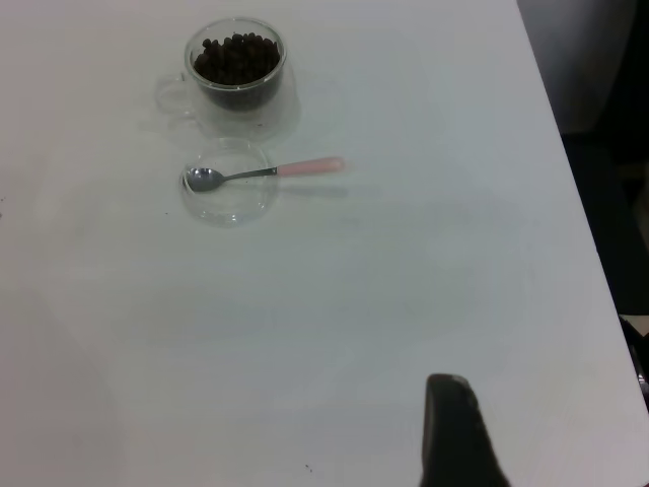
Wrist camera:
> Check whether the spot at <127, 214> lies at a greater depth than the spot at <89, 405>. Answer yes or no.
yes
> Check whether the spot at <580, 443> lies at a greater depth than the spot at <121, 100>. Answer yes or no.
no
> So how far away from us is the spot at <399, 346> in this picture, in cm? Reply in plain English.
From the lens, the spot at <399, 346> is about 48.2 cm away.
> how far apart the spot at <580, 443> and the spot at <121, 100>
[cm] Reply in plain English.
The vector from the spot at <580, 443> to the spot at <121, 100> has a length of 50.2 cm.
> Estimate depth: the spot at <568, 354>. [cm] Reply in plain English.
Looking through the camera, the spot at <568, 354> is about 47.5 cm away.
